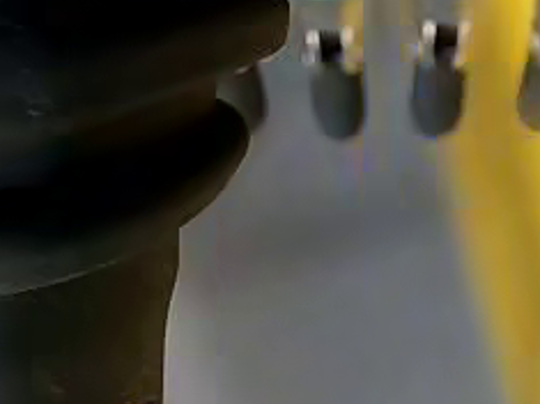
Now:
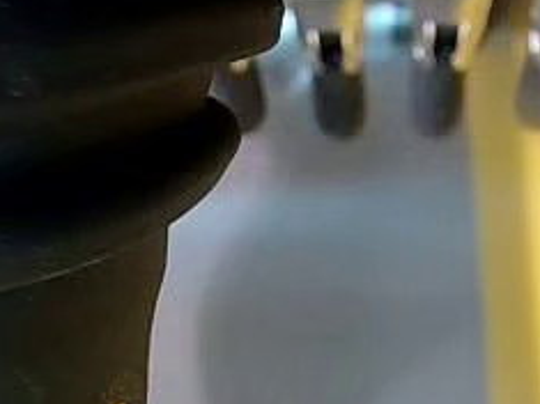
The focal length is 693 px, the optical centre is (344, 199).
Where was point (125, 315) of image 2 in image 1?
on the gripper
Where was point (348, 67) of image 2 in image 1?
on the gripper
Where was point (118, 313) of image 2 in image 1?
on the gripper
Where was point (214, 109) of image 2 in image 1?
on the gripper
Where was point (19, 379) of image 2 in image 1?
on the gripper
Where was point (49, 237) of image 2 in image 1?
on the gripper
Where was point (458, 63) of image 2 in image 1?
on the gripper
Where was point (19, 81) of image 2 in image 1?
on the gripper
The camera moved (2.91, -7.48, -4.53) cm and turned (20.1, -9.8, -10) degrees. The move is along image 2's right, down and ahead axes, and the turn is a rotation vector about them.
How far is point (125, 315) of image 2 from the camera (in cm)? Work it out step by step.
Same point in image 1: it moves with the camera, so can't triangulate
Depth by eye ≈ 7.2 cm
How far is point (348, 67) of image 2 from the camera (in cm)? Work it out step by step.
Same point in image 1: it moves with the camera, so can't triangulate
Depth by eye ≈ 14.6 cm
